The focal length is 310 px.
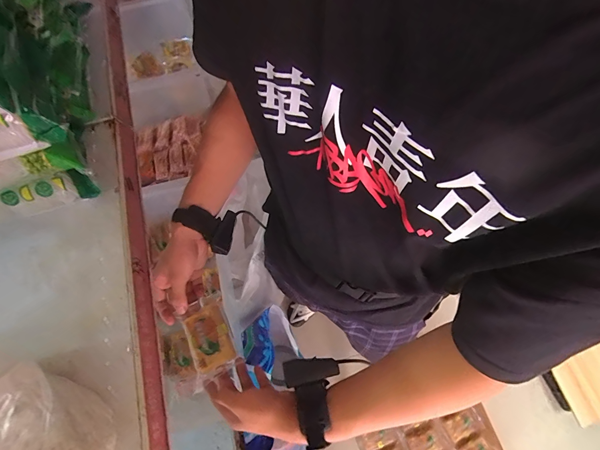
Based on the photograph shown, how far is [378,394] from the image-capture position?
0.361 metres

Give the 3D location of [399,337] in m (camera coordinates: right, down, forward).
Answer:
(0.206, 0.234, 0.652)

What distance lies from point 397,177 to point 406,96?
0.212 ft

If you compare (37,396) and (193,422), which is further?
(193,422)

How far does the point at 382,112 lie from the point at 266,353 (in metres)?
0.619

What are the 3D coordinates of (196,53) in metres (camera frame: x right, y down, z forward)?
(-0.129, -0.214, 0.391)

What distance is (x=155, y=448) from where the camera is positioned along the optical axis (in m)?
0.330

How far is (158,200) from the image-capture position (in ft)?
2.418

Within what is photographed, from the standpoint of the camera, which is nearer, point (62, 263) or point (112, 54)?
point (62, 263)

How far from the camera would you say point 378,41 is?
200 mm

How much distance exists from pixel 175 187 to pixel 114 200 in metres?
0.285

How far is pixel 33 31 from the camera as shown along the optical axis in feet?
1.119

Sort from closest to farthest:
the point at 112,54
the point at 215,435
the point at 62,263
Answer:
1. the point at 62,263
2. the point at 112,54
3. the point at 215,435

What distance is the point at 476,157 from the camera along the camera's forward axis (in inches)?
7.98

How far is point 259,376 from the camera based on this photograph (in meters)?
0.480

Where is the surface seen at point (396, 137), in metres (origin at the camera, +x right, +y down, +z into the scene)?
(0.071, -0.064, 0.230)

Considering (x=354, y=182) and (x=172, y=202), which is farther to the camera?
(x=172, y=202)

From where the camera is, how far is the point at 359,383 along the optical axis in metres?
0.378

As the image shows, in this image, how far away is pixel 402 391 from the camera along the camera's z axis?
353 mm

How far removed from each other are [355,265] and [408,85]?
0.223 m

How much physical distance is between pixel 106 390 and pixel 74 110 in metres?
0.373

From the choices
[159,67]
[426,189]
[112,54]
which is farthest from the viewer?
[159,67]

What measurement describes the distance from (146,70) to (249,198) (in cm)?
48.4
